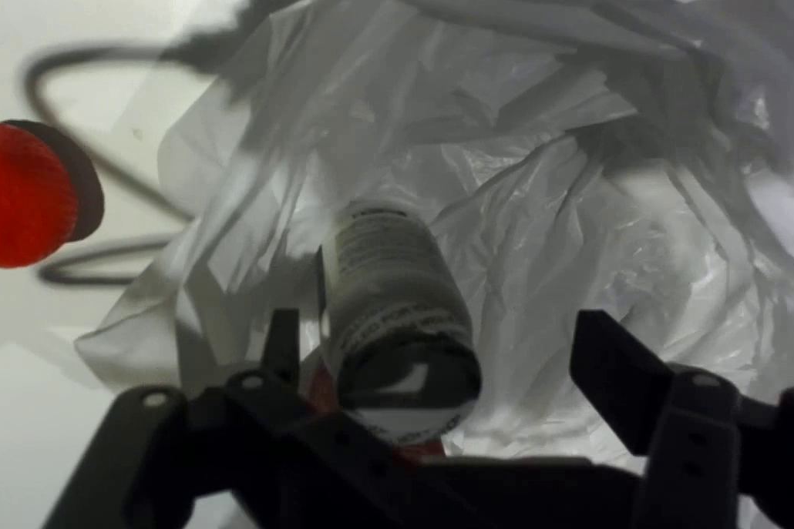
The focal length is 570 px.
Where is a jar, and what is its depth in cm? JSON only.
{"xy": [397, 289], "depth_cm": 15.7}
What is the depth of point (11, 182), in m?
0.17
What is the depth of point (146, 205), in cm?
21.5
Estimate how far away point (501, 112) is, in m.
0.18
